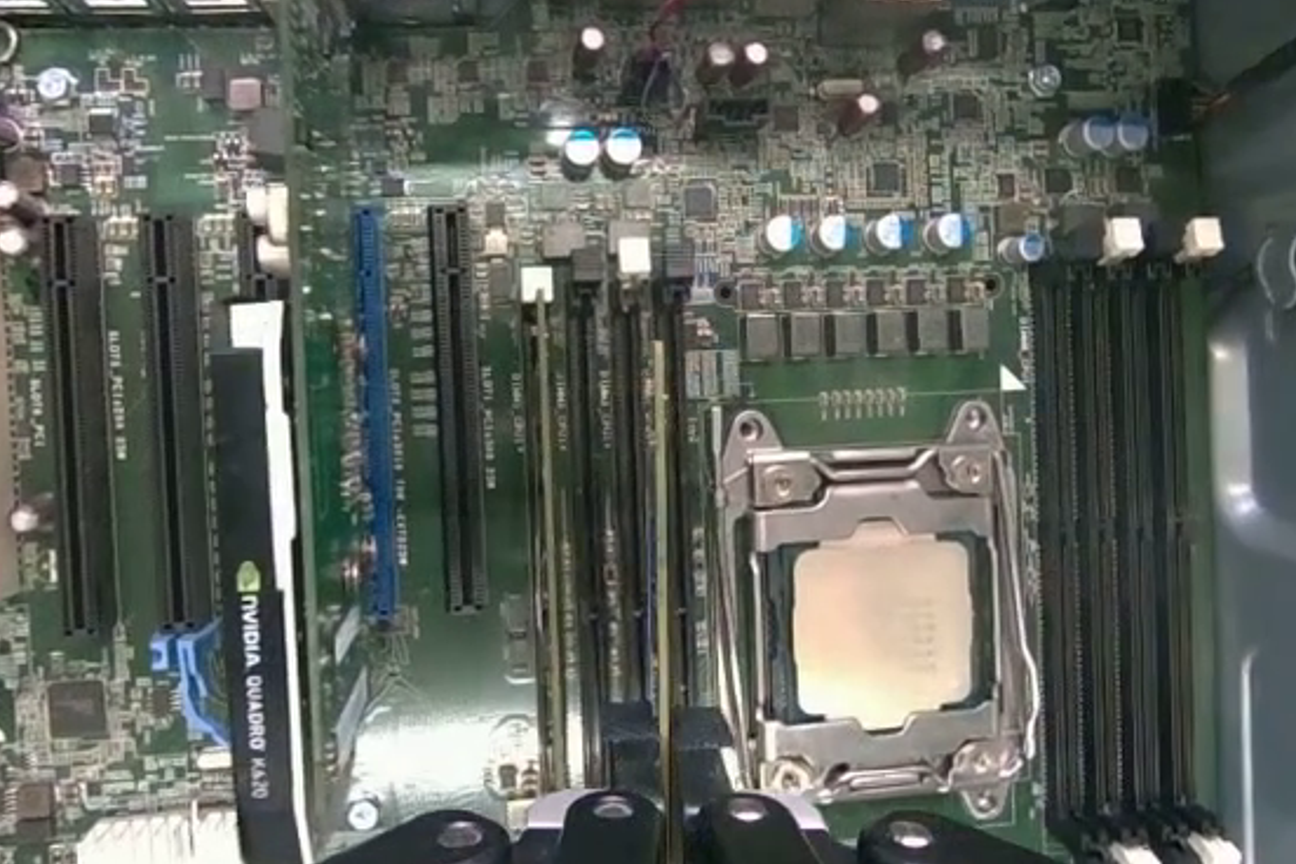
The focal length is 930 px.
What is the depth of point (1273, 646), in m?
0.220
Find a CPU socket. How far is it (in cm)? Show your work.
Position in the image: (881, 679)
Edges: (868, 449), (882, 793)
Size in pixels = sqrt((882 - 868)**2 + (793 - 449)**2) = 344 px
Actual size ~ 8.2 cm
Distance from the camera = focal length * actual size / size in pixels = 930 * 8.2 / 344 = 22.2 cm
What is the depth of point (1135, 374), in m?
0.226
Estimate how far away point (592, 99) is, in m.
0.214
